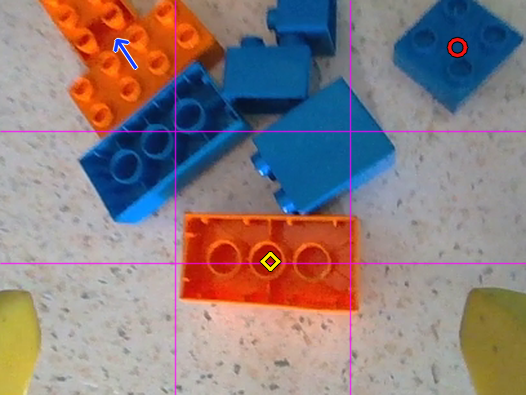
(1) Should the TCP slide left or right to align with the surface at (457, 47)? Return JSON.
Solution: {"value": "right"}
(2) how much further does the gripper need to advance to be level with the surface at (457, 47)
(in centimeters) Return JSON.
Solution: {"value_cm": 10.4}
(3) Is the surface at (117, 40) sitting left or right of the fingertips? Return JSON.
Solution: {"value": "left"}
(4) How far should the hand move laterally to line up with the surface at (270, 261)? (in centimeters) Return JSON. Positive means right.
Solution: {"right_cm": 0.9}
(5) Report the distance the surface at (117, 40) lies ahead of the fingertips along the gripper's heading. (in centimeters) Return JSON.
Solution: {"value_cm": 14.4}
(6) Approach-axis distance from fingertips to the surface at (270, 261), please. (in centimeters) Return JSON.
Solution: {"value_cm": 7.5}
